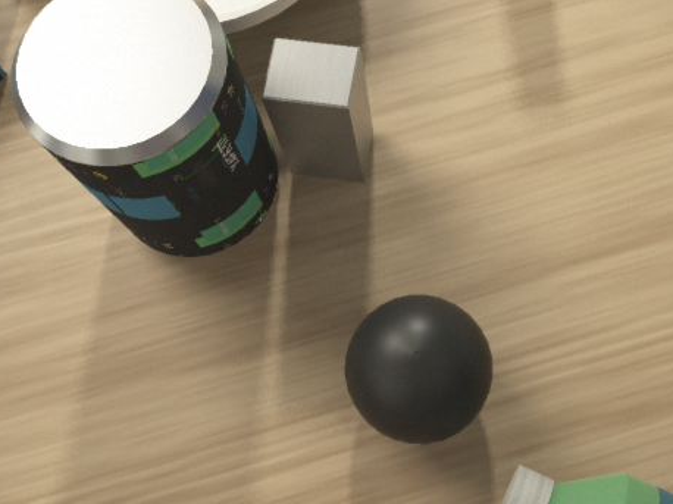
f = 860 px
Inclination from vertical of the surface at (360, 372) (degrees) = 39°
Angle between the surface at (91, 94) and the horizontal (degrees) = 0°
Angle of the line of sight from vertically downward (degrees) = 19°
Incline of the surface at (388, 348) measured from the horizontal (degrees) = 23°
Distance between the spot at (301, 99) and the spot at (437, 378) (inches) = 4.5 inches
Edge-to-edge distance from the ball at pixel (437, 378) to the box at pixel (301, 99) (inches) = 2.5 inches
